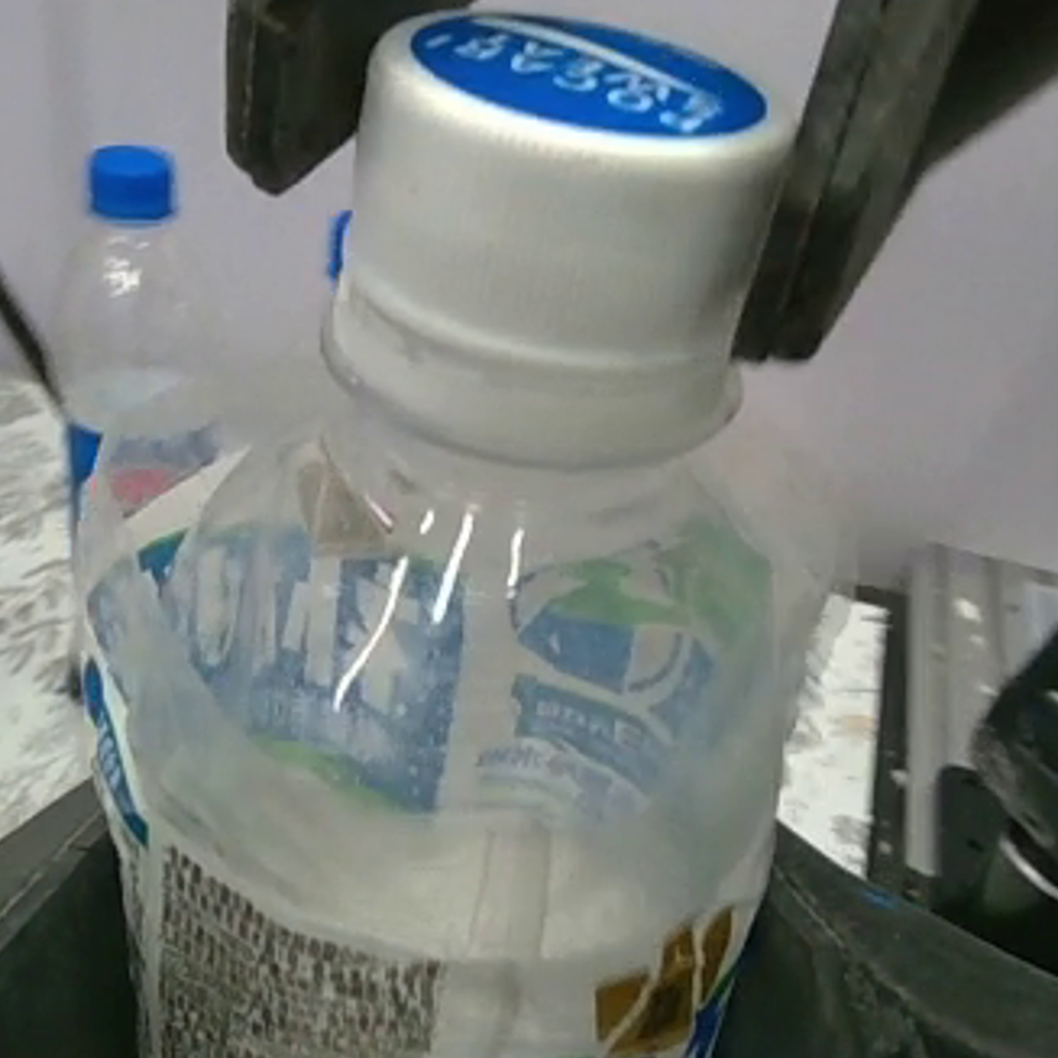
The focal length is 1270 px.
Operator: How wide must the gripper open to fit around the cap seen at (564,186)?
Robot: 27 mm
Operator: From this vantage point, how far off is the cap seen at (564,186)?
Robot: 75 mm
